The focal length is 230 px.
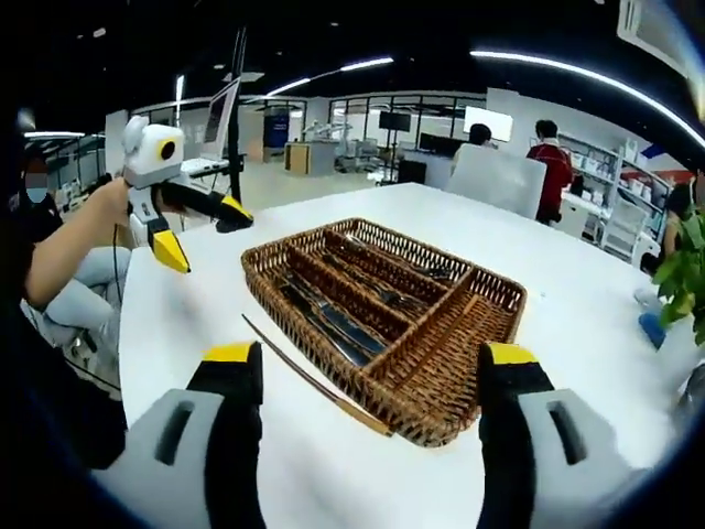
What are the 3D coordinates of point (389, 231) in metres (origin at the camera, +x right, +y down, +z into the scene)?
(0.045, -0.026, 0.431)

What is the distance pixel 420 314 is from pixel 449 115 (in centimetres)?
575.5

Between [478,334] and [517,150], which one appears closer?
[478,334]

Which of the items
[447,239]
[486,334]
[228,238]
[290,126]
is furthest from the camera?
[290,126]

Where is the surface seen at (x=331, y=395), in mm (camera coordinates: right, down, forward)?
(-33, 143, 190)

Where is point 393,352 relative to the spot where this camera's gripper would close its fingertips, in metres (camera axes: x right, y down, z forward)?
(0.015, 0.043, 0.073)

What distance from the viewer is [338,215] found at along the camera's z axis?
0.634m

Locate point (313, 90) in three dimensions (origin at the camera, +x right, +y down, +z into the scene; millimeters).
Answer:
(-1420, -4254, 5279)

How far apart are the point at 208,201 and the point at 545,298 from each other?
0.544 meters

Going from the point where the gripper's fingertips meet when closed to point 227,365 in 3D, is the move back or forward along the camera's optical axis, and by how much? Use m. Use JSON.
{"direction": "back", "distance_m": 0.052}

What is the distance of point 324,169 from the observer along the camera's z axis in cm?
484.0

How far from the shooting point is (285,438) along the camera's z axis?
13.7 cm

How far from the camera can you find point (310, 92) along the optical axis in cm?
532.0

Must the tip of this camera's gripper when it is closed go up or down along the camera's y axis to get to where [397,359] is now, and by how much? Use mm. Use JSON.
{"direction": "down", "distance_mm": 62}

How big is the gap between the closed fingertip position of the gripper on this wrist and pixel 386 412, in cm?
9.0

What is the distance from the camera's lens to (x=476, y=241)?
20.93 inches

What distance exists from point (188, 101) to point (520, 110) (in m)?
7.772

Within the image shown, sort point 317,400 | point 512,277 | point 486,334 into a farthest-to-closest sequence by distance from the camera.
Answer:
point 512,277, point 486,334, point 317,400

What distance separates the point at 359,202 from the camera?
75.8 centimetres

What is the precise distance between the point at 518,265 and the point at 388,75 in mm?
5787

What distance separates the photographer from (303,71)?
4155 mm

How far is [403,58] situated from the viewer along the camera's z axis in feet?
11.371

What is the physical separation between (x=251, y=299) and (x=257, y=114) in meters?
6.614

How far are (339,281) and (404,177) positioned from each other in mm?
4159

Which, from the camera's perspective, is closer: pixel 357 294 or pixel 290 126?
pixel 357 294

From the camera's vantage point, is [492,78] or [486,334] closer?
[486,334]

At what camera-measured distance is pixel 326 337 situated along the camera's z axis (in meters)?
0.249
